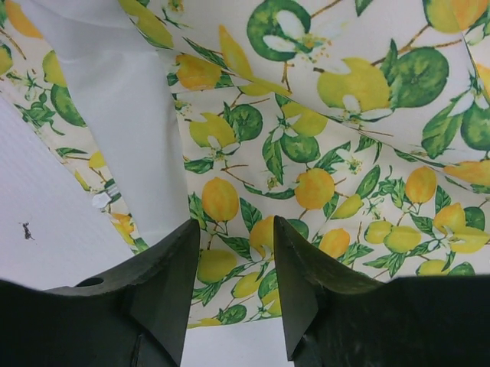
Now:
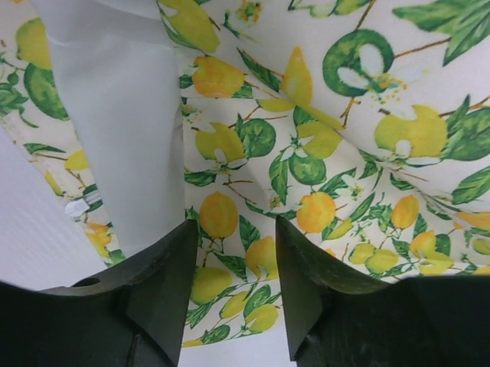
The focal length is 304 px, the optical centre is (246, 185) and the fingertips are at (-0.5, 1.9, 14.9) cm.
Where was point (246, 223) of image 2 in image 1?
[247, 205]
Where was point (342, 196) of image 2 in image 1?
[339, 171]
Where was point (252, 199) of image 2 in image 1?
[250, 182]
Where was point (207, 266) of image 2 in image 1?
[212, 249]
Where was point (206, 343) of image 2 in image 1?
[224, 323]
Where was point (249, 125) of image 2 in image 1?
[236, 111]
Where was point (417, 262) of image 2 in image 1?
[444, 239]
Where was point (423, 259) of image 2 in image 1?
[450, 235]
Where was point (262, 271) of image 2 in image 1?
[266, 250]
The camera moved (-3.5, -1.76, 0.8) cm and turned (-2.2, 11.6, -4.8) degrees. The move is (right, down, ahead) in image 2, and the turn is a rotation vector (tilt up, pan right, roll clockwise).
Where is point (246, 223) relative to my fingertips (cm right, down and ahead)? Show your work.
In image 1: (247, 205)
Lens distortion: small
With the camera's turn undone = (247, 205) rotated by (2.2, -11.6, 4.8) degrees = (184, 191)
Disparity in x = 184 - 246 = -62 px
Pixels from centre = 184 - 246 = -62 px
Depth = (focal length * move right - pixels from centre * move ahead) / disparity = (304 * (-3.5) - (-62) * 0.8) / (-62) = (-1064 - (-49.6)) / (-62) = -1014.4 / (-62) = 16.4 cm
Right of the camera = (x - centre x) * depth / focal length = (246 - 246) * 16.4 / 304 = 0.0 cm
Down from the camera = (y - centre y) * depth / focal length = (223 - 185) * 16.4 / 304 = 2.0 cm
From the fingertips = (right, down, depth) - fingertips = (0.0, 2.0, 16.4) - (-0.5, 1.9, 14.9) = (0.5, 0.1, 1.5) cm
If I closed now, would that point be between the fingertips? maybe
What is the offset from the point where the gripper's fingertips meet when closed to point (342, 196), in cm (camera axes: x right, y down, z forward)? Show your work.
In image 1: (339, 171)
Lens distortion: small
With the camera's turn undone = (339, 171) rotated by (2.2, -11.6, 4.8) degrees = (276, 165)
Disparity in x = 276 - 342 = -66 px
Pixels from centre = 276 - 246 = 30 px
Depth = (focal length * move right - pixels from centre * move ahead) / disparity = (304 * (-3.5) - 30 * 0.8) / (-66) = (-1064 - 24) / (-66) = -1088 / (-66) = 16.5 cm
Right of the camera = (x - centre x) * depth / focal length = (342 - 246) * 16.5 / 304 = 5.2 cm
Down from the camera = (y - centre y) * depth / focal length = (196 - 185) * 16.5 / 304 = 0.6 cm
From the fingertips = (right, down, depth) - fingertips = (5.2, 0.6, 16.5) - (-0.5, 1.9, 14.9) = (5.7, -1.3, 1.6) cm
If I closed now, would that point be between the fingertips? no
